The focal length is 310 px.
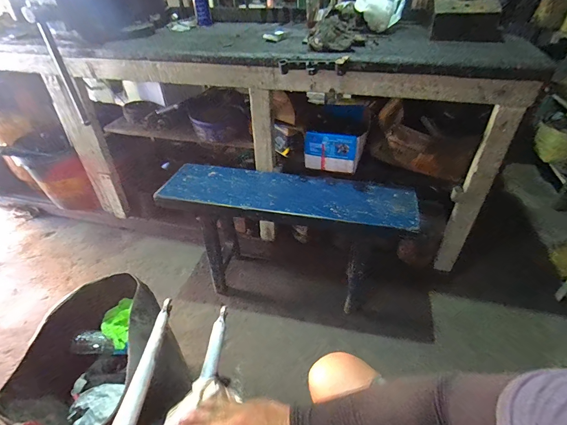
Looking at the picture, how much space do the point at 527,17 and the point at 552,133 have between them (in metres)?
0.851

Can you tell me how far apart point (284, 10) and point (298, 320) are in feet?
4.239

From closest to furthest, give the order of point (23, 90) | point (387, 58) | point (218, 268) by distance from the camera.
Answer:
point (387, 58)
point (218, 268)
point (23, 90)

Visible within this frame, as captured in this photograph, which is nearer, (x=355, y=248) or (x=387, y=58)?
(x=387, y=58)

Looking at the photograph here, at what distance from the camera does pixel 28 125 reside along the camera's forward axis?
1.597 meters

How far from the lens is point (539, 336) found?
1058 millimetres

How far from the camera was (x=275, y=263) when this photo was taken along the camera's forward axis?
141.9 centimetres

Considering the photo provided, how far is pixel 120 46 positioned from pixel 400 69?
2.963ft

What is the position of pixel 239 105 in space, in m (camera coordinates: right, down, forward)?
(-0.190, -0.465, 1.388)

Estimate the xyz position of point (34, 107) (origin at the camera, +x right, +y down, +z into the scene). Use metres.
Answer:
(-1.213, -0.509, 1.577)

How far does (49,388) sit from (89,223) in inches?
39.99

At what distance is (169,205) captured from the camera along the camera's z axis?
1022 mm

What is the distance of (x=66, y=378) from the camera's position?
0.815m

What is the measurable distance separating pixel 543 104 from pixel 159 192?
208.1 cm

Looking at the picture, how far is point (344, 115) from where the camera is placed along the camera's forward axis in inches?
48.86

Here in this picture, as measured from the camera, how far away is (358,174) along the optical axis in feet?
4.307

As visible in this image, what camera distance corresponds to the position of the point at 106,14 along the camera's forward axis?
1.084 m

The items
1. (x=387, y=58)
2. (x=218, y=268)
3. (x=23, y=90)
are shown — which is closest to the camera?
(x=387, y=58)

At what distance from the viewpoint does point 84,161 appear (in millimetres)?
1423

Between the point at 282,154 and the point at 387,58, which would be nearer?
the point at 387,58

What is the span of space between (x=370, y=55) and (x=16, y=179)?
1895mm

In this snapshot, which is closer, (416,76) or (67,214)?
(416,76)

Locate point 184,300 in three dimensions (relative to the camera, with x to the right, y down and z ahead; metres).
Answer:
(-0.391, 0.355, 1.240)
